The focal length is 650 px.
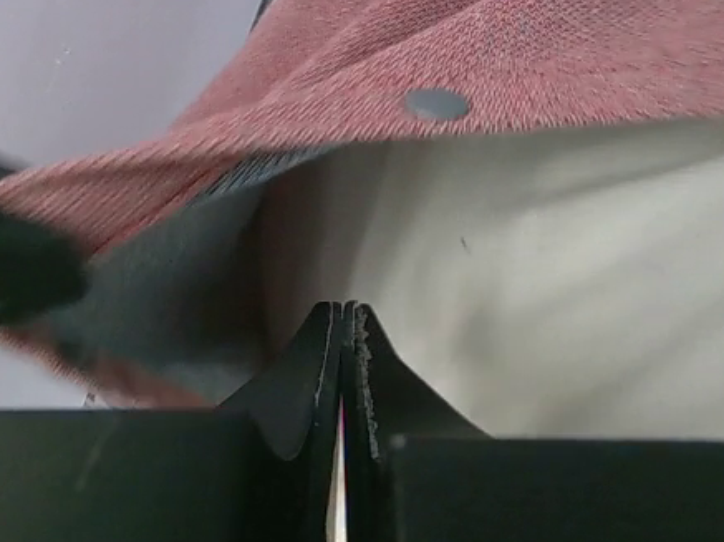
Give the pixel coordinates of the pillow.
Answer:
(617,280)

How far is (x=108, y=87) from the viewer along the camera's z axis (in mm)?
718

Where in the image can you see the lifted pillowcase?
[567,15]

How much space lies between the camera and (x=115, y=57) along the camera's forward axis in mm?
716

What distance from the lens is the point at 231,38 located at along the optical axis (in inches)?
31.11

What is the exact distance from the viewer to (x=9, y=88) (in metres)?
0.661

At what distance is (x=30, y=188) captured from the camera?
10.1 centimetres

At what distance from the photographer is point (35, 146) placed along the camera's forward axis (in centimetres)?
68.9

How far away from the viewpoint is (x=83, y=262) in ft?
0.353
